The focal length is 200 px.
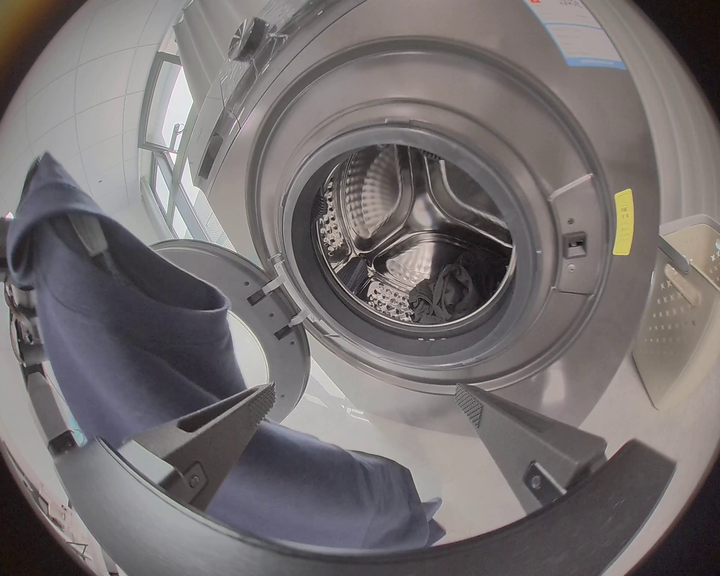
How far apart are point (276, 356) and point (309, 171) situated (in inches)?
12.05

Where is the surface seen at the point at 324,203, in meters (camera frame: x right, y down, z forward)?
(-0.054, -0.124, 0.272)

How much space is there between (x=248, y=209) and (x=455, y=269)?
1.182 ft

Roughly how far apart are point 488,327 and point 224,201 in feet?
1.49

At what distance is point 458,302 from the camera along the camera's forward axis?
1.104ft

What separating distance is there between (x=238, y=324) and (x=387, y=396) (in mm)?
344

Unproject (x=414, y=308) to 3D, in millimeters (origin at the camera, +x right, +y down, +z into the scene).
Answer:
(109, 43, 382)

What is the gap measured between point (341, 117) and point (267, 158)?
0.11 meters

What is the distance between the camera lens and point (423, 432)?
436mm

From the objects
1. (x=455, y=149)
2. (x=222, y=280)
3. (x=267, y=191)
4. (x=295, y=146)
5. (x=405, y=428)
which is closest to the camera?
(x=455, y=149)

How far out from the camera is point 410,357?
29.3 centimetres

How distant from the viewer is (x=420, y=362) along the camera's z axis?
0.28 metres

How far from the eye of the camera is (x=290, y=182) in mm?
204

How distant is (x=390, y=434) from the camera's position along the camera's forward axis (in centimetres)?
46.9

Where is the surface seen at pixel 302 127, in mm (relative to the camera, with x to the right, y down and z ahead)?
(-60, -166, 162)

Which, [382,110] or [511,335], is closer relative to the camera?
[382,110]

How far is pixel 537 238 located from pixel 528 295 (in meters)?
0.06

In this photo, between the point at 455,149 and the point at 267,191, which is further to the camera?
the point at 267,191

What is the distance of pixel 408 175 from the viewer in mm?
392

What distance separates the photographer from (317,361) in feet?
1.53

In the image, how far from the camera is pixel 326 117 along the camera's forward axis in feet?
0.48

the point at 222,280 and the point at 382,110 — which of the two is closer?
the point at 382,110

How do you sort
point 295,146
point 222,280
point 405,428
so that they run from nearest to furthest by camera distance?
point 295,146 < point 222,280 < point 405,428
